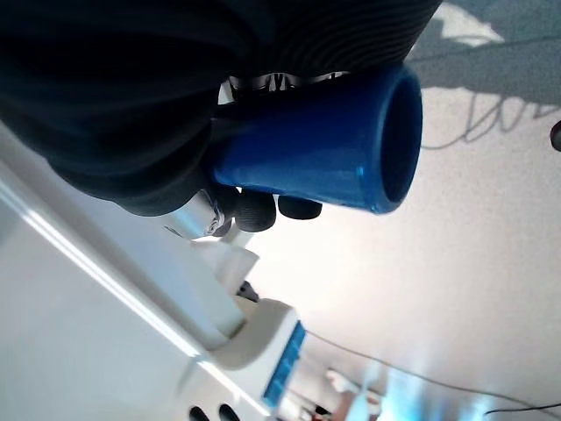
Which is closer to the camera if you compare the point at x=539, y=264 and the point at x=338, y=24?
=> The point at x=338, y=24.
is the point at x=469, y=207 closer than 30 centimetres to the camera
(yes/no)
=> No.
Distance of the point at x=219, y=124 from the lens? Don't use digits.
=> Nine centimetres.
